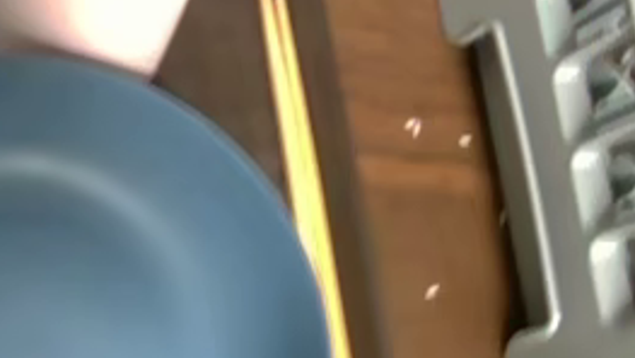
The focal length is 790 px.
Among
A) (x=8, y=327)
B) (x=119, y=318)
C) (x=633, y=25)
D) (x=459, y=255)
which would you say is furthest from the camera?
(x=459, y=255)

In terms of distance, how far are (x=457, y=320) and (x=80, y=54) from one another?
0.688 feet

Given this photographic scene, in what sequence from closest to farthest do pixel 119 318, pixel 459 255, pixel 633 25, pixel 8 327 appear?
pixel 8 327 < pixel 119 318 < pixel 633 25 < pixel 459 255

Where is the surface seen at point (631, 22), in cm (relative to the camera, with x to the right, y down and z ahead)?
(12.3, -6.1, 33.9)

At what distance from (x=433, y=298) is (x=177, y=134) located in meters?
0.156

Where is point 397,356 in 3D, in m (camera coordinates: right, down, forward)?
(0.034, 0.079, 0.350)

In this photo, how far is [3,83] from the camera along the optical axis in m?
0.258

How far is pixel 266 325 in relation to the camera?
0.919ft

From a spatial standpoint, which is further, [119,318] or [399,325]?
[399,325]

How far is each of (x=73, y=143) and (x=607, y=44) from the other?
224mm

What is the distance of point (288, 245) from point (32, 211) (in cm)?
9.7

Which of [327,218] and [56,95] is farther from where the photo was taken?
[327,218]

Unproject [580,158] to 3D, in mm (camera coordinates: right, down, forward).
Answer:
(110, -8, 356)

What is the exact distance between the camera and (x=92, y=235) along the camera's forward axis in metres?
0.291

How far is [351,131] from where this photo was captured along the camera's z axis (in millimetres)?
373

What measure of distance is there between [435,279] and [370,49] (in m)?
0.115

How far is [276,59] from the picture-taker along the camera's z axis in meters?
0.357

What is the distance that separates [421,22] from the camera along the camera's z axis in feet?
1.363

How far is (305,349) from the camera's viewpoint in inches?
10.69

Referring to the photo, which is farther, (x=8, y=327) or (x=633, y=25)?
(x=633, y=25)

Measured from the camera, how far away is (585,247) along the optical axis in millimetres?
350

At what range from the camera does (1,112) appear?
0.266 metres

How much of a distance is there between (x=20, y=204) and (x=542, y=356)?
23.7 cm
